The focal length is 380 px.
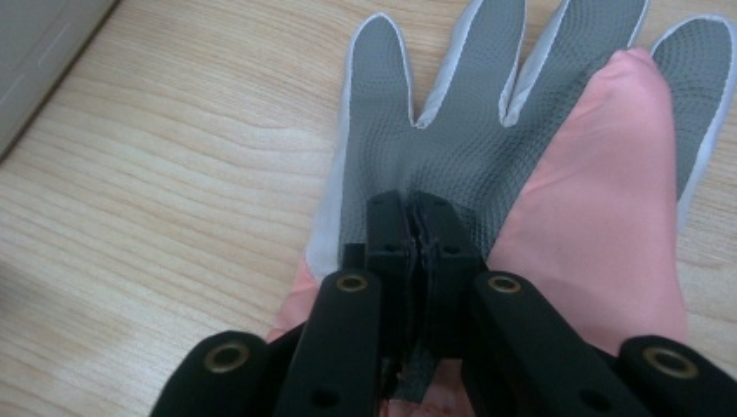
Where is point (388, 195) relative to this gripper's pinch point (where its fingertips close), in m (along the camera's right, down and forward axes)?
(-0.003, -0.012, -0.015)

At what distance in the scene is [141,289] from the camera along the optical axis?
135mm

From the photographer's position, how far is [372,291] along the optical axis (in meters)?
0.07

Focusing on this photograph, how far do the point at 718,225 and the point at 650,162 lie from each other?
0.06 metres

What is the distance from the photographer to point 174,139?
0.513 ft

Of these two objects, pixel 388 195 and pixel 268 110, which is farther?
pixel 268 110

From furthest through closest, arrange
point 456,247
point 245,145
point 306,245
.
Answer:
point 245,145 > point 306,245 > point 456,247

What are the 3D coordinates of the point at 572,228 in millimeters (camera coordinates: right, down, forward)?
(52, 5, 95)

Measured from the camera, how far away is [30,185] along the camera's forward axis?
156 millimetres

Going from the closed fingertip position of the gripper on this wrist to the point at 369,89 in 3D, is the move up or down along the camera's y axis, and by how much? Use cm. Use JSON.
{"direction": "up", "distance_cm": 4.5}

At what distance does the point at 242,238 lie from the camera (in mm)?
138

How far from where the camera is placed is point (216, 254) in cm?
13.7

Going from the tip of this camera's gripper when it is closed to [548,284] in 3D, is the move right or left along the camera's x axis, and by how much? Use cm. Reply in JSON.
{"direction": "right", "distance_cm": 3.6}

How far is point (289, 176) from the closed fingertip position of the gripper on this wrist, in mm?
55

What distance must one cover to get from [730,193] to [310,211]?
0.14 m

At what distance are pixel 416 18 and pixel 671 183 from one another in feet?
0.39

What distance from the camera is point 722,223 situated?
0.12 m

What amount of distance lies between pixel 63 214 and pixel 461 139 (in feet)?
0.51

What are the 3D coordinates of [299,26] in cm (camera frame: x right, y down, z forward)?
(-3.1, -8.3, 17.1)

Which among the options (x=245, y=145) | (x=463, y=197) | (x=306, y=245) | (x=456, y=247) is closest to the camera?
(x=456, y=247)

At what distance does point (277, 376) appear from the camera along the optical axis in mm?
60

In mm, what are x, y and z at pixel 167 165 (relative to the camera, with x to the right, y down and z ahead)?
(-81, -18, 152)

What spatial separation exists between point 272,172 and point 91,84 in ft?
0.34

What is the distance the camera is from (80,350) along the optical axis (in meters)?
0.13

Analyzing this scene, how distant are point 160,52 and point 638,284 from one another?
20.3 centimetres

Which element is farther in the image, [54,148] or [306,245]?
[54,148]

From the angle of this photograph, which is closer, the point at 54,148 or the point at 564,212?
the point at 564,212
